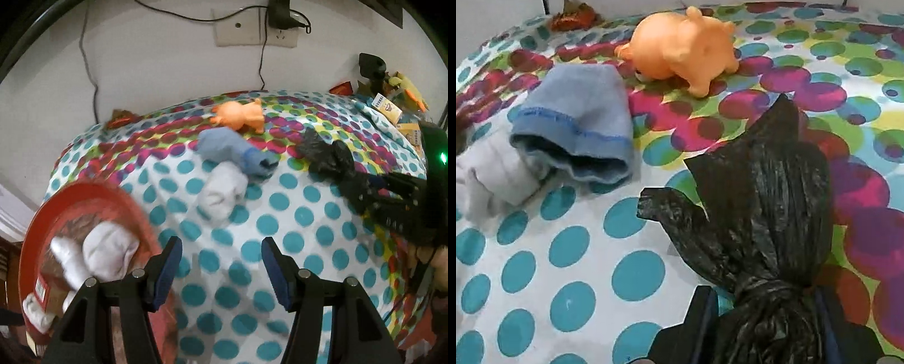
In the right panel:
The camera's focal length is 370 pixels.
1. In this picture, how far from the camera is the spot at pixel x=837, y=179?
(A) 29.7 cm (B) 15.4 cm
(B) 15.4 cm
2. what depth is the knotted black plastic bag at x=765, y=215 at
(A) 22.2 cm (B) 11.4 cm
(B) 11.4 cm
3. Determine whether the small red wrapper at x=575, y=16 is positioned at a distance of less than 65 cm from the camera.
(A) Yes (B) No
(A) Yes
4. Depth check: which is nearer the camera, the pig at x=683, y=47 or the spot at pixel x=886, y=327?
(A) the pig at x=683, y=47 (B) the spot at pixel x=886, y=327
(B) the spot at pixel x=886, y=327
